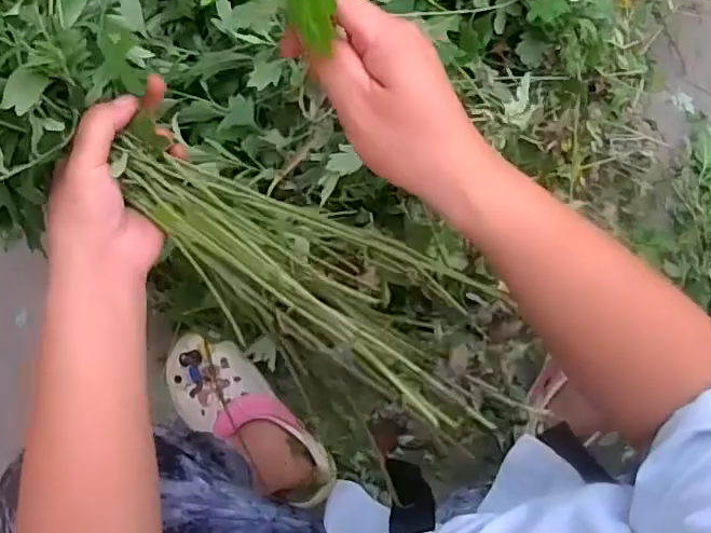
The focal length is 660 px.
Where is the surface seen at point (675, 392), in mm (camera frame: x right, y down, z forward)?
(173, 75, 327)

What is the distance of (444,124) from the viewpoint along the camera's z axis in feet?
0.982

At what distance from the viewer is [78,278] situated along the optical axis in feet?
1.038

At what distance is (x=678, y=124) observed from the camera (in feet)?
2.957

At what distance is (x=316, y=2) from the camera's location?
0.905 feet

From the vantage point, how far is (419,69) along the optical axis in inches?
11.66

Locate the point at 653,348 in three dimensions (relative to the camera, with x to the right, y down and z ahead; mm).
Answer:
(151, 47, 312)

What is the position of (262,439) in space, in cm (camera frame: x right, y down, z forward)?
(-9.8, 19.4, 70.9)

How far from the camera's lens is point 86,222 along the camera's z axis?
0.324 meters

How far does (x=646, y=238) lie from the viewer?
82.6cm

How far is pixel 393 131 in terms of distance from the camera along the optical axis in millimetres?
298

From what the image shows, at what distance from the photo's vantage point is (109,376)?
1.030ft
